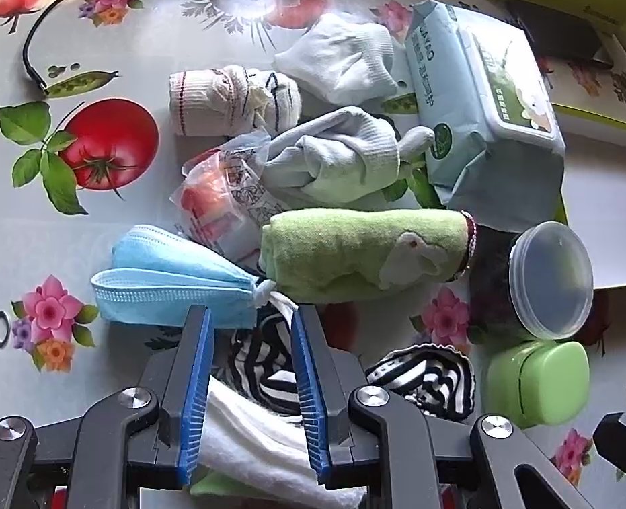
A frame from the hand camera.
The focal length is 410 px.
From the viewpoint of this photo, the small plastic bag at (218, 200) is 21.3 cm away.
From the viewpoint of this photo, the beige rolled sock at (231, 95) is 21.8 cm away.
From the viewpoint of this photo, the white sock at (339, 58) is 24.4 cm away.
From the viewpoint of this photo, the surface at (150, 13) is 26.3 cm away.
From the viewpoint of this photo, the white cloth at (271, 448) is 18.3 cm away.
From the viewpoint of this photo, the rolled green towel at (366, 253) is 20.7 cm away.
